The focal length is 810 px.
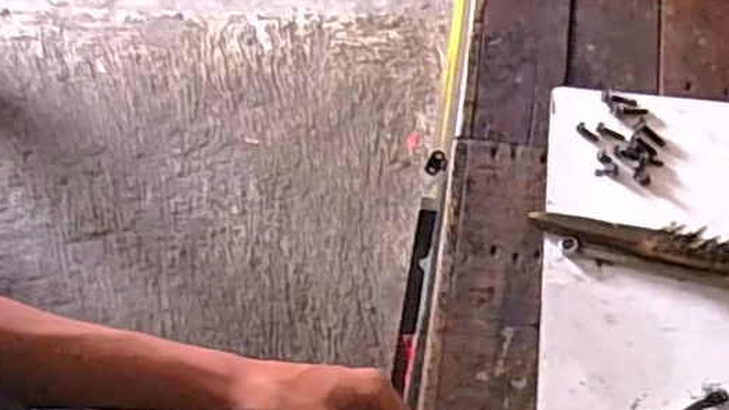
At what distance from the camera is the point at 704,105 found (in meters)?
0.87

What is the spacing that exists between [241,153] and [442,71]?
43.4 centimetres

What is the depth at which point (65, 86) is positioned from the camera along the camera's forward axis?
5.325 ft

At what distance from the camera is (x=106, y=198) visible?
1544 mm

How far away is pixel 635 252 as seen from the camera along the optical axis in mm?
792

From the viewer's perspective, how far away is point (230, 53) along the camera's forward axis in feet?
5.47

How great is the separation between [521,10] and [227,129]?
815 millimetres

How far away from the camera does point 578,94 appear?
2.869ft

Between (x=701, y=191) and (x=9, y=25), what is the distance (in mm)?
1425

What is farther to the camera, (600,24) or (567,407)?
(600,24)

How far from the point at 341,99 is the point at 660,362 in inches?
39.50

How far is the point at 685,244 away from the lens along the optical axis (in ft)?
2.55

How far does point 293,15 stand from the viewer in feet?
5.64

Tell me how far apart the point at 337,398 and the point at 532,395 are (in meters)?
0.34

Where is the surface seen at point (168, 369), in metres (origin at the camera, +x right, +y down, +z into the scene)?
(-0.111, 0.093, 0.455)

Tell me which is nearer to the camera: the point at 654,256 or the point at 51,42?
the point at 654,256

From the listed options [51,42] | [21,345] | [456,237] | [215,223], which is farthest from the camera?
[51,42]

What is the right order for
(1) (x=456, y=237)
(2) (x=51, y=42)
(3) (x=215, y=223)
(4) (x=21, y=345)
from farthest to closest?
(2) (x=51, y=42)
(3) (x=215, y=223)
(1) (x=456, y=237)
(4) (x=21, y=345)

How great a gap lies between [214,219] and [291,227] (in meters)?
0.15

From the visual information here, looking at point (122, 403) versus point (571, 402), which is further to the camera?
point (571, 402)

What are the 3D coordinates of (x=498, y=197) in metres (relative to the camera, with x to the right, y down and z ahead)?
(0.136, -0.007, 0.831)

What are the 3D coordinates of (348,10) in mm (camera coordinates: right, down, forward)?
(-34, -411, 1740)

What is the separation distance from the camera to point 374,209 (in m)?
1.53
